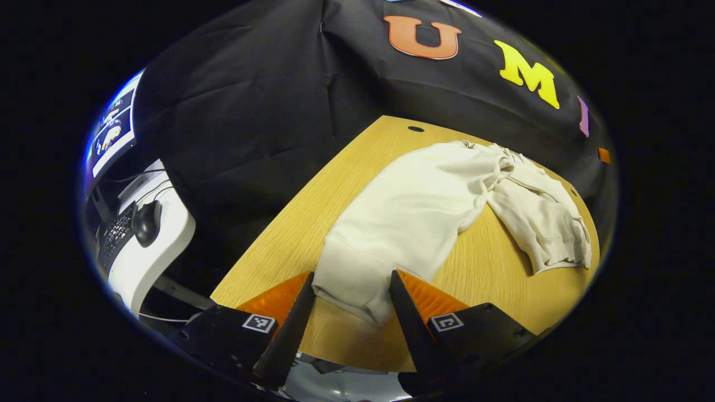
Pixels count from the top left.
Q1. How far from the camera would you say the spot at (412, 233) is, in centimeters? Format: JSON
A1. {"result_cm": 17.1}

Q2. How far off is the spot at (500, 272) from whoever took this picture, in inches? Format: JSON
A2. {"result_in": 5.4}

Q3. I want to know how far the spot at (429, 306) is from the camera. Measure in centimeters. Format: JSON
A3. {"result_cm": 8.4}

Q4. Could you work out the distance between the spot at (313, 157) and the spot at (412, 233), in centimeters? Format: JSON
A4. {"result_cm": 64.5}

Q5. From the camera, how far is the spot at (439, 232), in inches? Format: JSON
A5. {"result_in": 6.8}

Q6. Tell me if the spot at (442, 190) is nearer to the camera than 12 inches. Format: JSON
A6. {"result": true}

